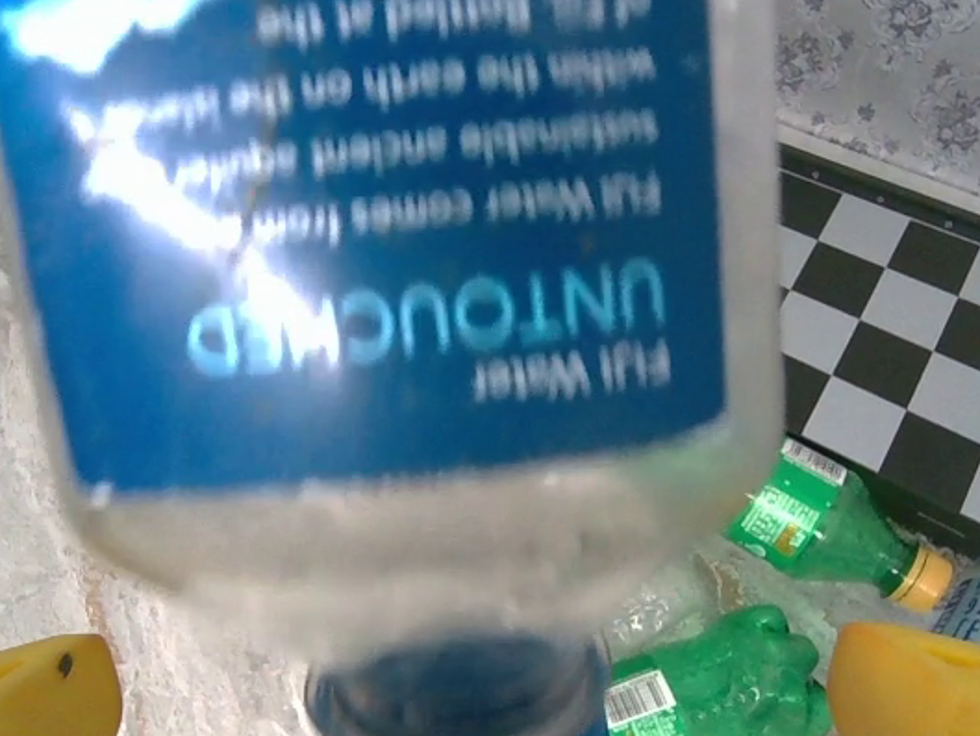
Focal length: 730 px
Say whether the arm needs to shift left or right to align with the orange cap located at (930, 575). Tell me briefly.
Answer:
Easy: right.
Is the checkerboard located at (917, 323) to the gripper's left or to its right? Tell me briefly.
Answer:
From what I can see, right.
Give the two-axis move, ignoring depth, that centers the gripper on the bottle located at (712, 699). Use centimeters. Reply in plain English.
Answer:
10.6 cm right and 18.0 cm down to line up with the bottle located at (712, 699).
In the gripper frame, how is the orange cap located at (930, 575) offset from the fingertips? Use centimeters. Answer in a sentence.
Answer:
Using the gripper's own axes, the move from the fingertips to the orange cap located at (930, 575) is 21.6 cm right, 14.8 cm down and 19.4 cm forward.
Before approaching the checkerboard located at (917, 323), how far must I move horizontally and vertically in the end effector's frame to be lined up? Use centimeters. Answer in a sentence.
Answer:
To center the checkerboard located at (917, 323) on the tool axis, the gripper moves 24.7 cm right and 6.2 cm down.
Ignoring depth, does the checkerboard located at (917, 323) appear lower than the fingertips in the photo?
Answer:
No.
